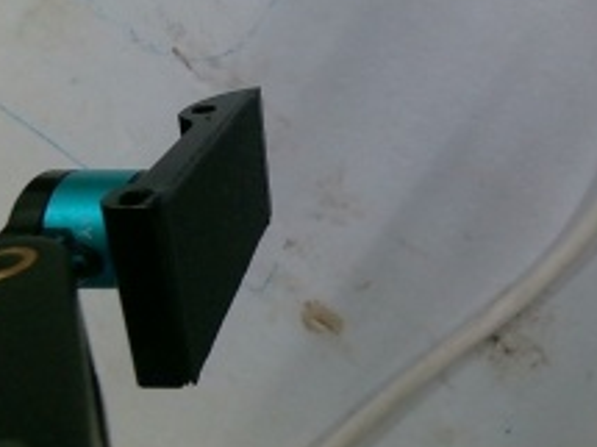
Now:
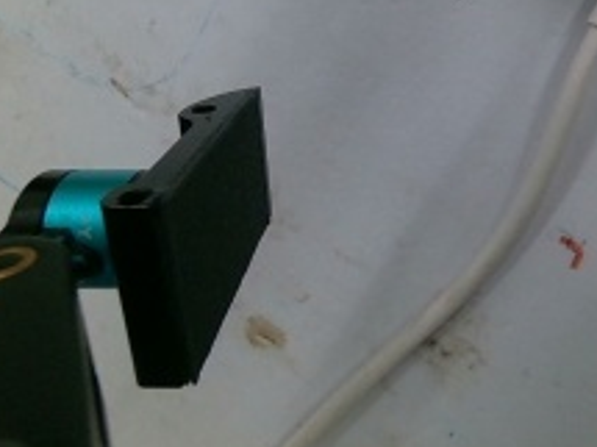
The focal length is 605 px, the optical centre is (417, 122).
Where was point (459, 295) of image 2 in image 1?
[528, 294]
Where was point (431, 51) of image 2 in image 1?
[515, 40]
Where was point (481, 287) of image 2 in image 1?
[550, 286]
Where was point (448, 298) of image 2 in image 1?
[516, 296]
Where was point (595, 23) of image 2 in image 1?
out of view
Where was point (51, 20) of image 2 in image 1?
out of view
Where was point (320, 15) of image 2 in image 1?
out of view
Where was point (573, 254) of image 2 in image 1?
out of view
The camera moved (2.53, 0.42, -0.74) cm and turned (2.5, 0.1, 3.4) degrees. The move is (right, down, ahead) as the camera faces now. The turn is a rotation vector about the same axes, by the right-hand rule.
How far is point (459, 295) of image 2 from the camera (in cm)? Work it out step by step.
In image 1: (528, 294)
Lens distortion: small
With the camera's turn undone = (528, 294) rotated by (-2.5, -0.1, -3.4) degrees = (539, 316)
Shift in x = 539 - 459 = 80 px
Pixels from centre = 539 - 417 = 122 px
Depth = (focal length · move right - pixels from centre · move ahead) / shift = (605 · 2.53 - 122 · (-0.74)) / 80 = (1530.65 - (-90.28)) / 80 = 1620.93 / 80 = 20.3 cm
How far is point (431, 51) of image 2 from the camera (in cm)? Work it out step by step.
In image 1: (515, 40)
Lens distortion: small
With the camera's turn undone = (515, 40) rotated by (-2.5, -0.1, -3.4) degrees = (509, 61)
Shift in x = 509 - 431 = 78 px
Pixels from centre = 509 - 417 = 92 px
Depth = (focal length · move right - pixels from centre · move ahead) / shift = (605 · 2.53 - 92 · (-0.74)) / 78 = (1530.65 - (-68.08)) / 78 = 1598.73 / 78 = 20.5 cm
